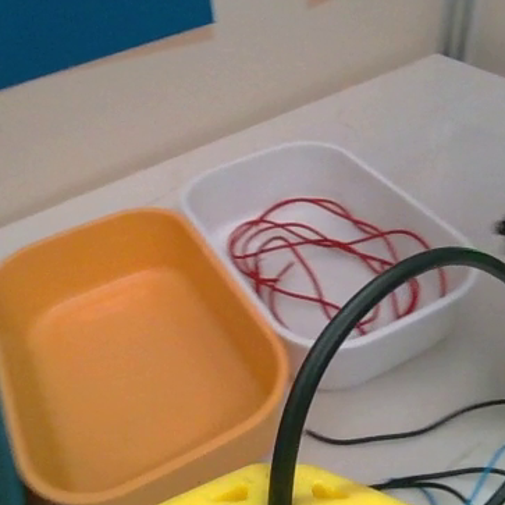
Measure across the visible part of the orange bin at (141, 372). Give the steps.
Real span ~ 16.3 cm
Opposite edges: (5, 416), (251, 303)
Apparent span = sqrt((251 - 5)**2 + (416 - 303)**2) = 271 px
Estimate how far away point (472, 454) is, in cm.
34.6
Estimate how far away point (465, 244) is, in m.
0.40
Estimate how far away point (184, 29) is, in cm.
58.4
